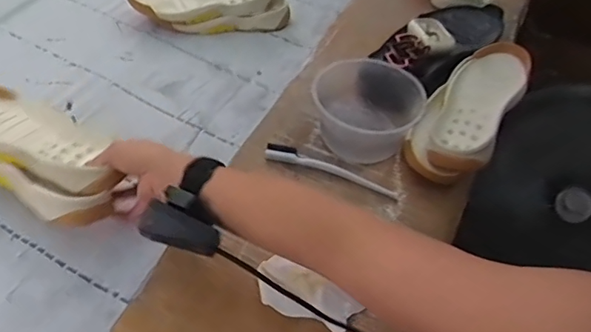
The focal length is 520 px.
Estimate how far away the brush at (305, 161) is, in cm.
64.1
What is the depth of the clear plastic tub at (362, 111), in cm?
65.6
